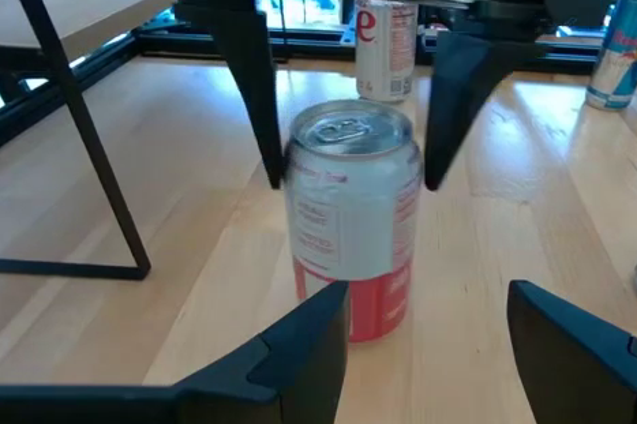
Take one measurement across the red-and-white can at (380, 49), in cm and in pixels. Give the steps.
Actual size ≈ 6.1 cm
Edge pixels: (356, 48), (413, 52)
Size in pixels = √((413 − 356)² + (52 − 48)²) = 57 px
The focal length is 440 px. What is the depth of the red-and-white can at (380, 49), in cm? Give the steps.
Distance from the camera = focal length × actual size ÷ size in pixels = 440 × 6.1 ÷ 57 = 47.1 cm
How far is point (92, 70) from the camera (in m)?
0.510
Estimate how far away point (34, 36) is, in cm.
20.4
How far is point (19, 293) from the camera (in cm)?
26.9
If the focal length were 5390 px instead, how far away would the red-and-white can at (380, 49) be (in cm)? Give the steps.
Distance from the camera = focal length × actual size ÷ size in pixels = 5390 × 6.1 ÷ 57 = 576.8 cm
